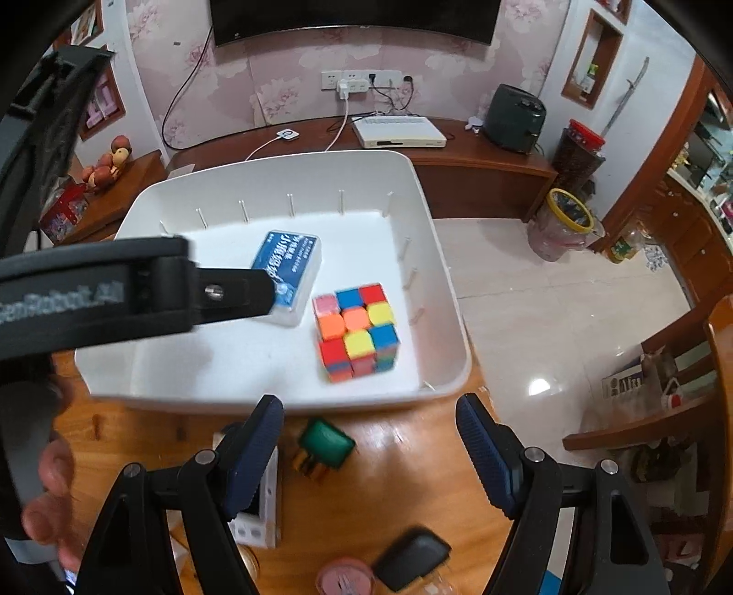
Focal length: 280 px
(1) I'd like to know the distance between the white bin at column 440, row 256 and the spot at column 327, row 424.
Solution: ~13.7 cm.
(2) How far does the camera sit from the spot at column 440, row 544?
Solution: ~15.5 cm.
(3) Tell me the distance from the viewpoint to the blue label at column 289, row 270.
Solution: ~23.3 cm.
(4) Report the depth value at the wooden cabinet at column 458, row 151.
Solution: ~89.0 cm.
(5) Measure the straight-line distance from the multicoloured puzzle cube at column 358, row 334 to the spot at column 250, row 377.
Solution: ~10.7 cm.
